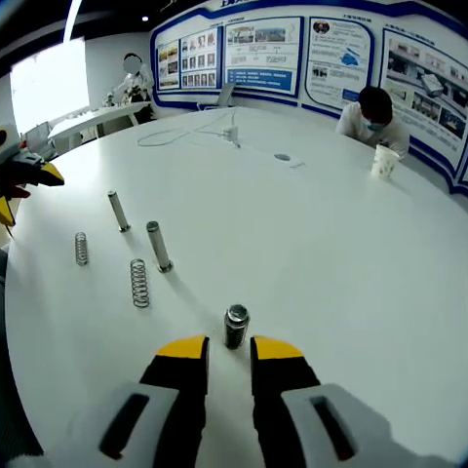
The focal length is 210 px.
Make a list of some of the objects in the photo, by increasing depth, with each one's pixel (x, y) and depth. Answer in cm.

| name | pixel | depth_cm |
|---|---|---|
| metal cylinder | [237, 317] | 11.2 |
| metal spring | [139, 288] | 18.8 |
| metal cylinder | [165, 264] | 19.9 |
| metal spring | [81, 250] | 21.8 |
| metal cylinder | [124, 225] | 24.3 |
| white paper cup | [386, 159] | 38.0 |
| gray mesh chair | [223, 100] | 224.6 |

